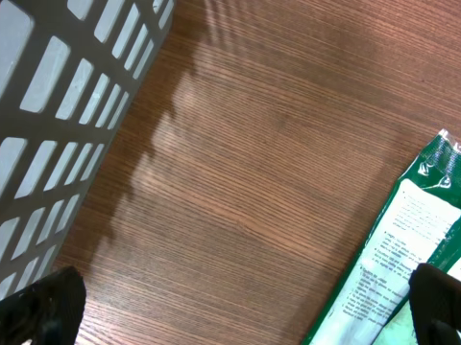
**Question:** Please say if the packet is on the left or right of the tool.
**Answer:** That's right.

**Question:** Please say if the grey basket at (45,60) is on the left or right of the tool.
**Answer:** That's left.

**Question:** please estimate depth for the packet
Give it in cm.
**Answer:** About 24.3 cm.

**Question:** Find the depth of the grey basket. Give it in cm.
**Answer:** Roughly 10.2 cm from the viewpoint.

